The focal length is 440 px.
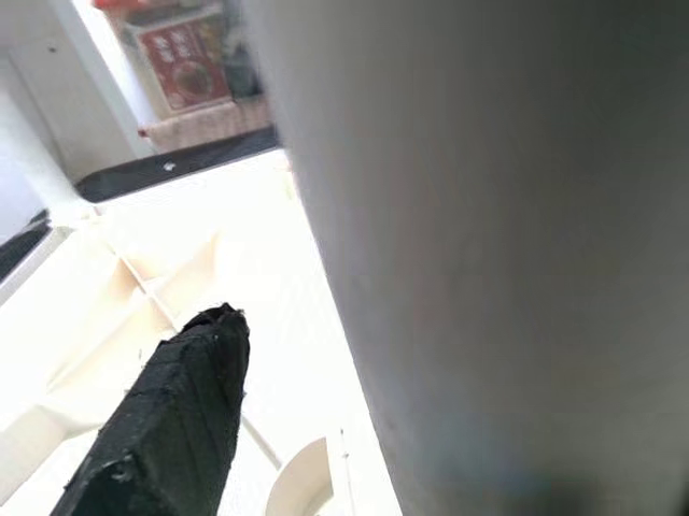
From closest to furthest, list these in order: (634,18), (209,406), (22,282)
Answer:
(634,18), (209,406), (22,282)

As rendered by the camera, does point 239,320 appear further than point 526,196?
Yes

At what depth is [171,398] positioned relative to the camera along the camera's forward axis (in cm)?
6.7

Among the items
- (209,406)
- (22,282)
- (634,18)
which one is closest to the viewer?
(634,18)

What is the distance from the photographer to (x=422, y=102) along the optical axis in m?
0.056

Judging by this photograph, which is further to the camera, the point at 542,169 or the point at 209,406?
the point at 209,406

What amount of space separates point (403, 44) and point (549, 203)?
0.088 ft

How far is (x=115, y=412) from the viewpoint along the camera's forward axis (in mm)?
69

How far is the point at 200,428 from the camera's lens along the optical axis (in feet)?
0.237

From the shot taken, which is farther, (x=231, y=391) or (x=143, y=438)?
(x=231, y=391)

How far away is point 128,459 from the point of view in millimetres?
57

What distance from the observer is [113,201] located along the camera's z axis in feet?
1.438

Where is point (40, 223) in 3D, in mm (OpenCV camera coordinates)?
(-291, -29, 417)

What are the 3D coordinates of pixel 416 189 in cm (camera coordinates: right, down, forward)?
(1.0, -0.9, 6.1)

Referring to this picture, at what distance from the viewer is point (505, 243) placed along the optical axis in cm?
5.4

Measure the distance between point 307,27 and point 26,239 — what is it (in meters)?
0.440

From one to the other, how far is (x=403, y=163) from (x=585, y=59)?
2.4 cm

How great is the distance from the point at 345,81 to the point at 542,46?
2.5 cm

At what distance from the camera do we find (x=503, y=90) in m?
0.052

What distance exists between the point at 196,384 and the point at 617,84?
0.074 meters

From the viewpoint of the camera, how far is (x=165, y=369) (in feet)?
0.241

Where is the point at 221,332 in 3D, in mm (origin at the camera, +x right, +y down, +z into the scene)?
(-25, 16, 87)
